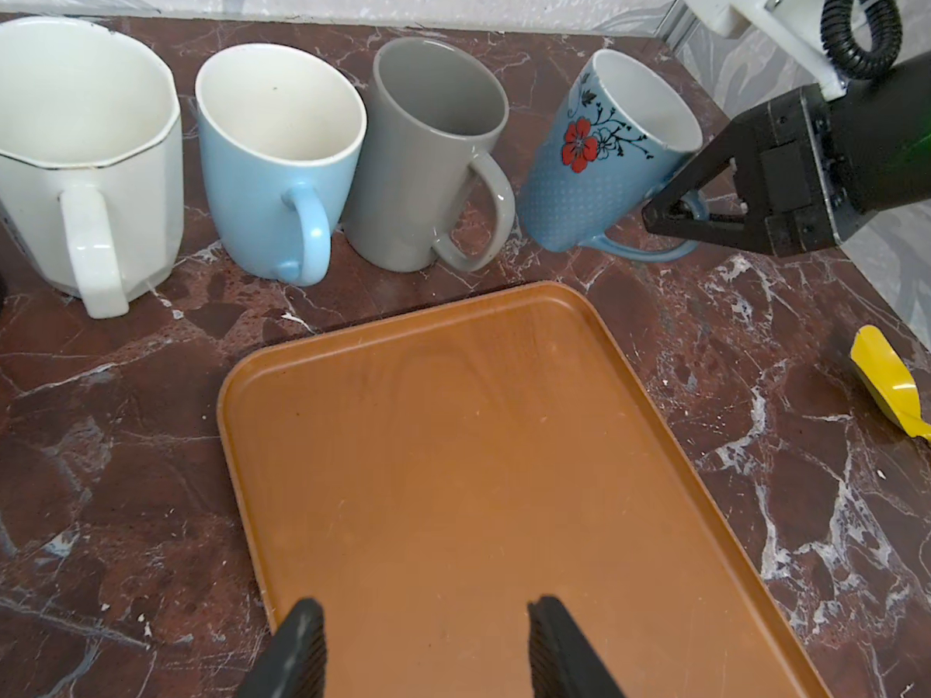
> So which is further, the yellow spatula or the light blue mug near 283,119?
The yellow spatula.
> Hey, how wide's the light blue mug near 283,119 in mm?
73 millimeters.
